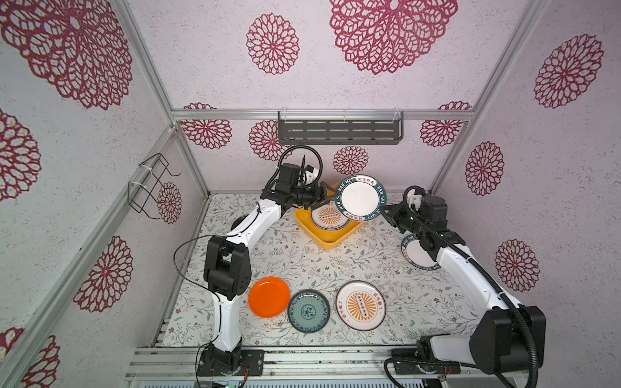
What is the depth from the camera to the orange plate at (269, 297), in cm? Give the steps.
Edges: (259, 279), (279, 315)
Actual size ≈ 15.8 cm
Size in the image = √((279 - 259)² + (315 - 279)²) = 41 px
Focal length ≈ 240 px
Distance from the camera = focal length × actual size / size in the image = 240 × 15.8 / 41 = 92.5 cm
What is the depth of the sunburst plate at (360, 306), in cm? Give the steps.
Edges: (360, 281), (360, 330)
Actual size ≈ 17.0 cm
Size in the image = 330 - 281 = 49 px
Distance from the camera = focal length × actual size / size in the image = 240 × 17.0 / 49 = 83.3 cm
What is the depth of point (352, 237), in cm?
107.1
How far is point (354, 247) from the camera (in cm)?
103.7
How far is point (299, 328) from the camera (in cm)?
81.3
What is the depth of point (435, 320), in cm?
84.3
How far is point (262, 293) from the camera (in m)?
0.900
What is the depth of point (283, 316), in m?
0.849
